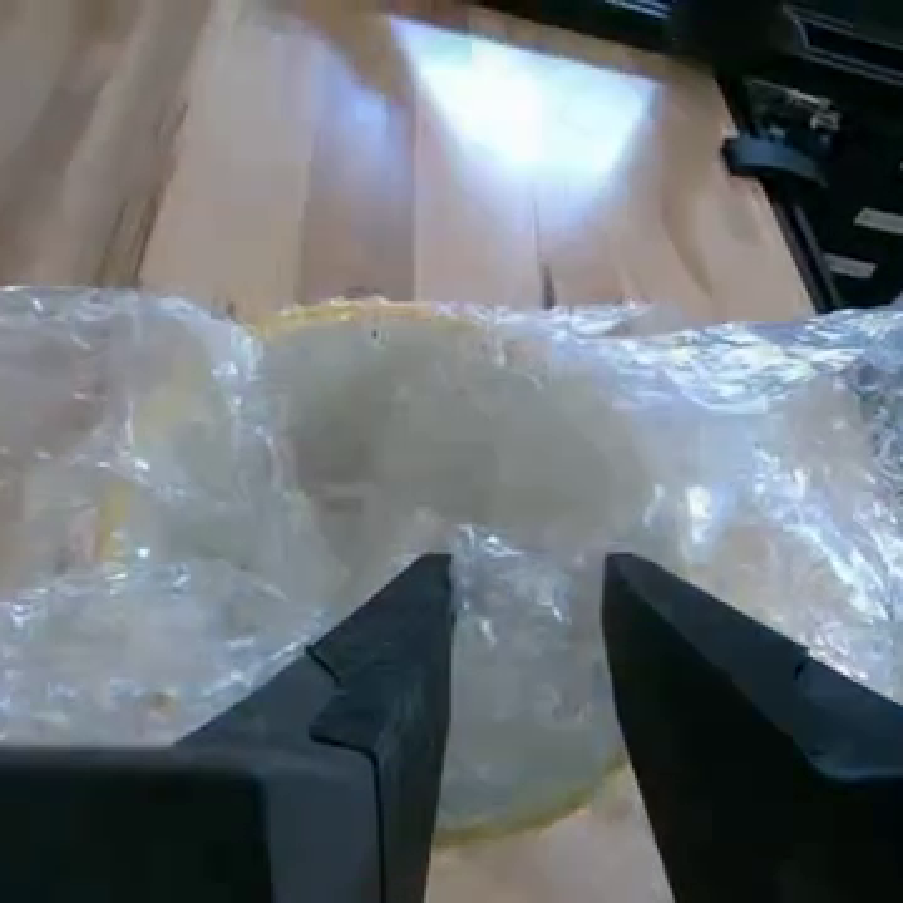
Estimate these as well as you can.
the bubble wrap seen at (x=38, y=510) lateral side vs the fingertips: left
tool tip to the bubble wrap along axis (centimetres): 9
